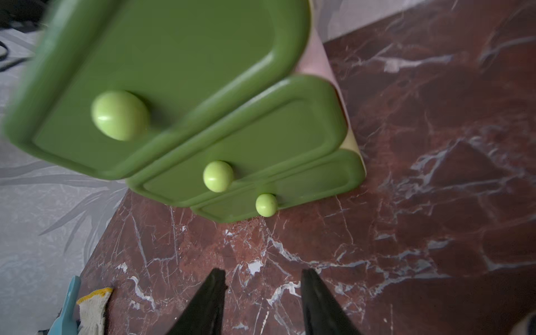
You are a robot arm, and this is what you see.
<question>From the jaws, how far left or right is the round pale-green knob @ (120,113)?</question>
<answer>75mm to the left</answer>
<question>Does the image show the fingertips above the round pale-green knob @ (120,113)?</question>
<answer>no</answer>
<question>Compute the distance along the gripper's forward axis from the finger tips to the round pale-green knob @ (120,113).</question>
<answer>37mm</answer>
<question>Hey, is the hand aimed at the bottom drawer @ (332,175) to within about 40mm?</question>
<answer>no</answer>
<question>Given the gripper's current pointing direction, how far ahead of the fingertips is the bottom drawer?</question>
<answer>90mm</answer>
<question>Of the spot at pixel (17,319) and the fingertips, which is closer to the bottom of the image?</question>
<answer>the spot at pixel (17,319)</answer>
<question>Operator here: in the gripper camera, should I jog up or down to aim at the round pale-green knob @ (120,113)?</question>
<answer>up</answer>
